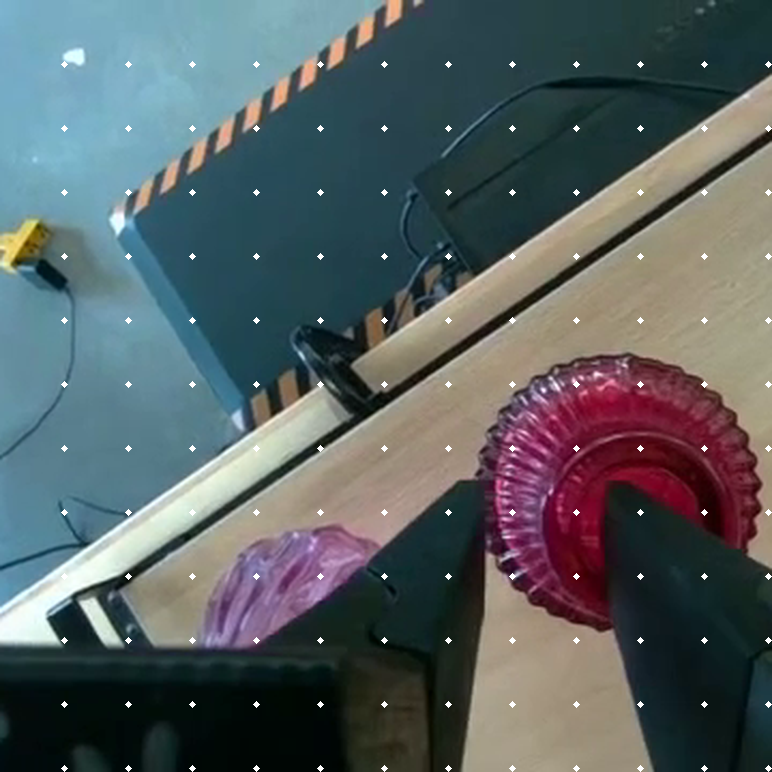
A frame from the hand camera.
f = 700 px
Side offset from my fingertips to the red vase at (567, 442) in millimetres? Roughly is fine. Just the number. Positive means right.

2

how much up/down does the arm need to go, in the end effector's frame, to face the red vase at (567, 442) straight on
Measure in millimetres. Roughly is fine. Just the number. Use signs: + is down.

-10

